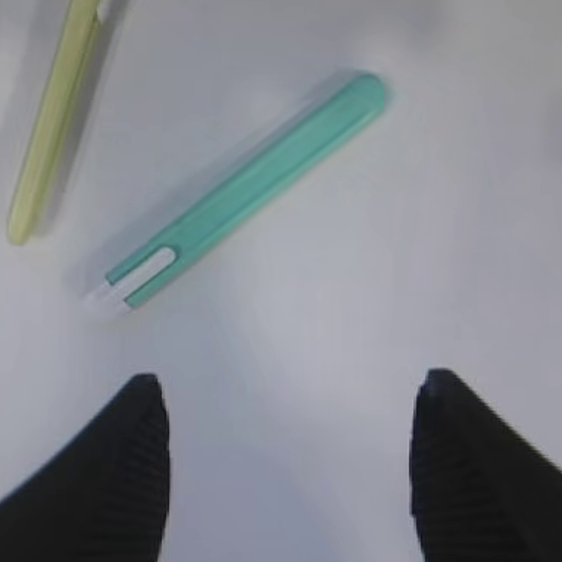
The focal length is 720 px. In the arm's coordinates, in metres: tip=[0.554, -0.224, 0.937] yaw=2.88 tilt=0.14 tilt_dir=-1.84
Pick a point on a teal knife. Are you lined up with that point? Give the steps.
Teal knife: pixel (244, 187)
Spot straight below the gripper: (277, 198)
Error right in the image ≈ -0.012 m
Error up in the image ≈ 0.006 m
Image right, in the arm's axes = (cos(yaw), sin(yaw)) = (cos(2.88), sin(2.88)) = (-0.966, 0.259)
Image up, in the arm's axes = (-sin(yaw), cos(yaw)) = (-0.259, -0.966)
Move = error right · image right + error up · image up = -0.012 · (-0.966, 0.259) + 0.006 · (-0.259, -0.966) = (0.010, -0.009) m
Target = tip + move = (0.554, -0.224) + (0.010, -0.009) = (0.564, -0.233) m
Length of the move = √(0.010² + (-0.009)²) = 0.013 m
Lined up (within 0.02 m)? 0.013 < 0.02, so yes
